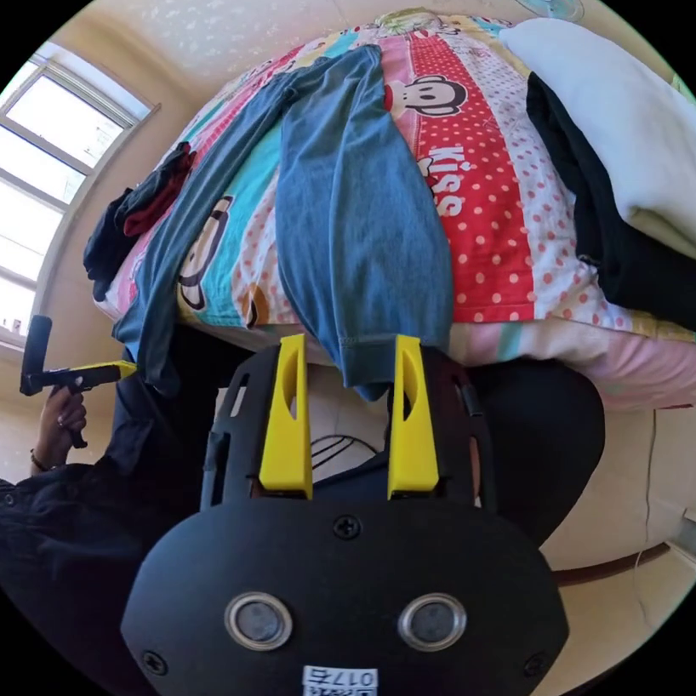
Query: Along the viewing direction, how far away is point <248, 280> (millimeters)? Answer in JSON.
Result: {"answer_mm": 237}
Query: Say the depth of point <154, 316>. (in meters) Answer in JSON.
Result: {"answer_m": 0.290}
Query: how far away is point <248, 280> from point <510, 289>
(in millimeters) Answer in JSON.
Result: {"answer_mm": 245}
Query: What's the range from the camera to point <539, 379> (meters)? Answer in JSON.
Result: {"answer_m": 0.149}
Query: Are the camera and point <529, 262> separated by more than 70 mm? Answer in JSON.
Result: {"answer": true}
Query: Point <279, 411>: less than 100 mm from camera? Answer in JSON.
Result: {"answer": true}
